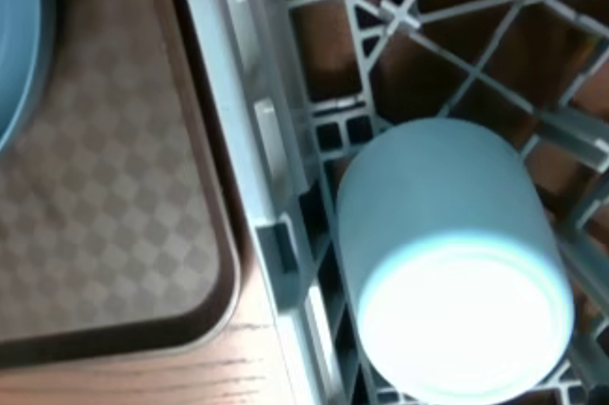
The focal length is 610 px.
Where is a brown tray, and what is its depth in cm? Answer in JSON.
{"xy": [89, 246], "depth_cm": 31.9}
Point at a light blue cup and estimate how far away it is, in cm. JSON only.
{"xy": [450, 259], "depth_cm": 17.7}
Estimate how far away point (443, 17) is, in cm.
24.8
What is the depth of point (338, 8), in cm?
26.2
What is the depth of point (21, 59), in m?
0.290
